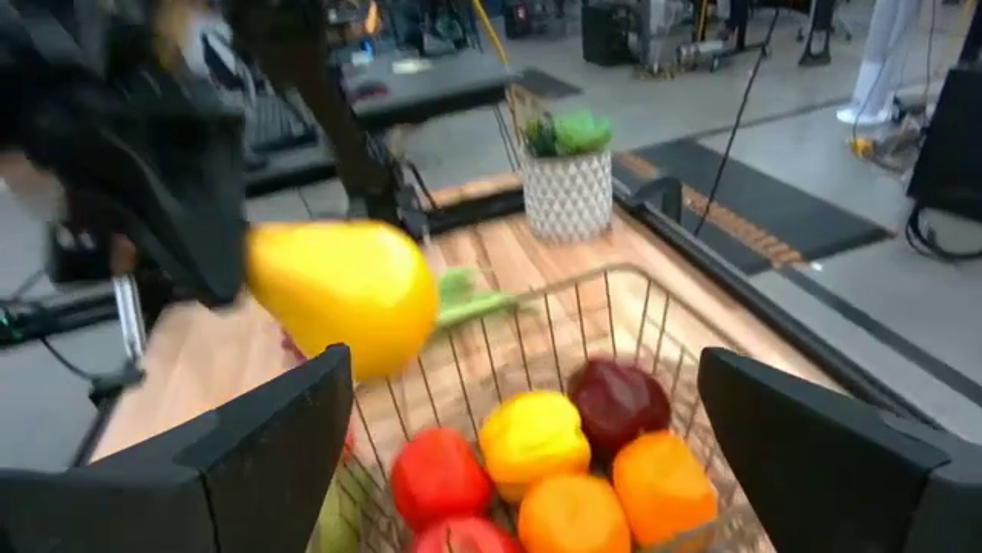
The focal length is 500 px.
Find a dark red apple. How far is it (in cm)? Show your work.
Position in the image: (619, 397)
Opposite edges: (582, 419), (655, 379)
Size in pixels = √((655 - 582)² + (419 - 379)²) = 83 px
Real size ≈ 6.6 cm
Distance from the camera = focal length · real size / size in pixels = 500 · 6.6 / 83 = 39.8 cm
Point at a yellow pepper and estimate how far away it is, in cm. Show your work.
Position in the image: (533, 443)
Opposite edges: (485, 461), (580, 421)
Size in pixels = √((580 - 485)² + (461 - 421)²) = 103 px
Real size ≈ 7.7 cm
Distance from the camera = focal length · real size / size in pixels = 500 · 7.7 / 103 = 37.4 cm
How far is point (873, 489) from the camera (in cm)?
6.6
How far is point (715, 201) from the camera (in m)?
2.418
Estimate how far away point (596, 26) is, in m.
4.744
